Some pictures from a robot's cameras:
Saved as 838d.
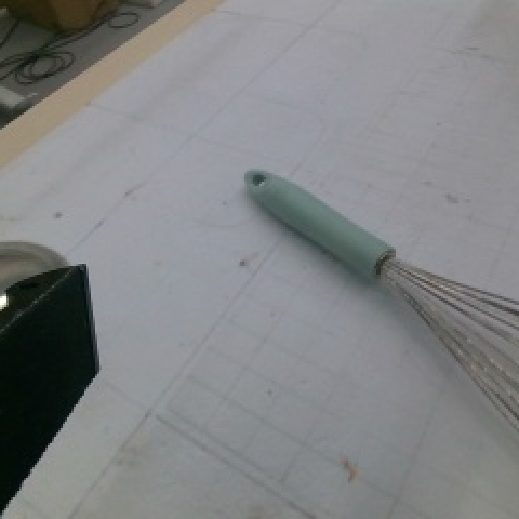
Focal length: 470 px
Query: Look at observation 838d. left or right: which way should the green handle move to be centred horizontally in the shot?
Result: Left
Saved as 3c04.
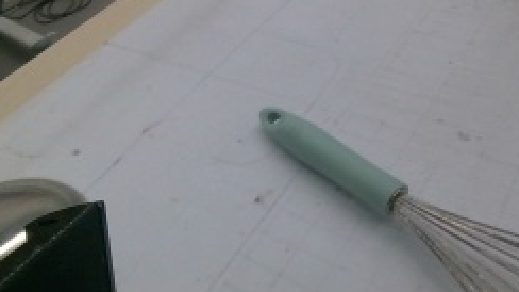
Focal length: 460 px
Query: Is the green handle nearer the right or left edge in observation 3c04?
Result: Right
